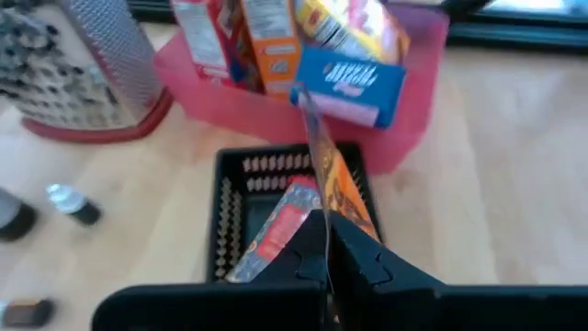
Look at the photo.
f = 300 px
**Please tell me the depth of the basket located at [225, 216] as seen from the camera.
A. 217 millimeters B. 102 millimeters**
A

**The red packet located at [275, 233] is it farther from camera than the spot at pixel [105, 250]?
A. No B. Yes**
A

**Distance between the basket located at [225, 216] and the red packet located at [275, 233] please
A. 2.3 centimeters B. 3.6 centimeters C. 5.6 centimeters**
C

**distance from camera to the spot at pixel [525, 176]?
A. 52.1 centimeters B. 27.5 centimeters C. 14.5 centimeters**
B

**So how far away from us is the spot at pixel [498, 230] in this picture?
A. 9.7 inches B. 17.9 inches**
A

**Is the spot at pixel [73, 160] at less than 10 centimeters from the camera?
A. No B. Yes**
A

